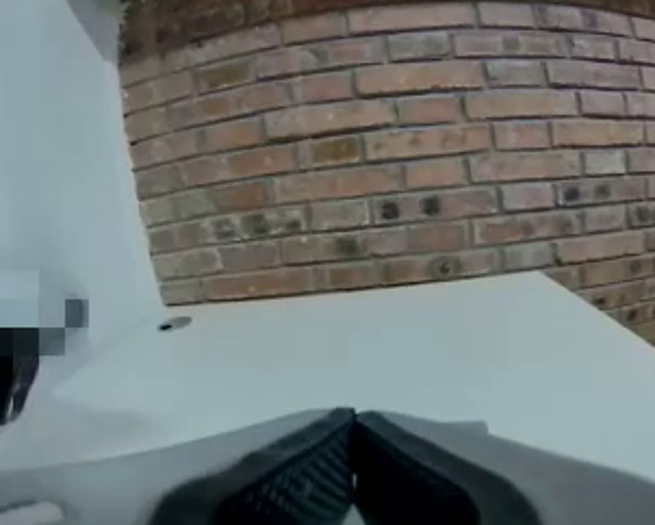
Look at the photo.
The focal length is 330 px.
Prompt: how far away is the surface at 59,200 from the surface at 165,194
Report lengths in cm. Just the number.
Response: 20.9

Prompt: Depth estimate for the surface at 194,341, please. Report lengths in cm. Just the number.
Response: 52.1

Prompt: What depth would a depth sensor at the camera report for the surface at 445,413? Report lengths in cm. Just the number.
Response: 28.8

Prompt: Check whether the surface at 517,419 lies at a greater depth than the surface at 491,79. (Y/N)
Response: N

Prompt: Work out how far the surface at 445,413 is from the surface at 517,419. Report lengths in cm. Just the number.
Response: 6.7

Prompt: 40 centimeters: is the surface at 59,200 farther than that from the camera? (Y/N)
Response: Y

